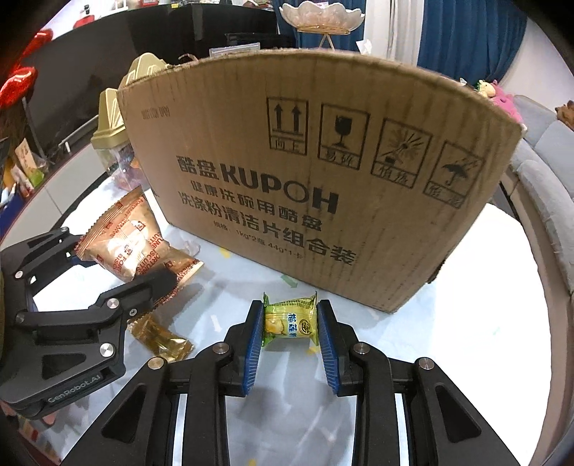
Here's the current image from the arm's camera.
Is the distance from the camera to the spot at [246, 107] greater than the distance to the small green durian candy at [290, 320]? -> no
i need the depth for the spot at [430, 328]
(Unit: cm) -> Somewhere near 14.2 cm.
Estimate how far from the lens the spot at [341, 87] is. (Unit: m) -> Approximately 0.056 m.
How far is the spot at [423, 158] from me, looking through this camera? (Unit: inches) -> Estimated at 2.4 in.
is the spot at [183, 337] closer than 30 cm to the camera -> yes
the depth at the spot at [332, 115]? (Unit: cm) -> Around 6.5 cm.
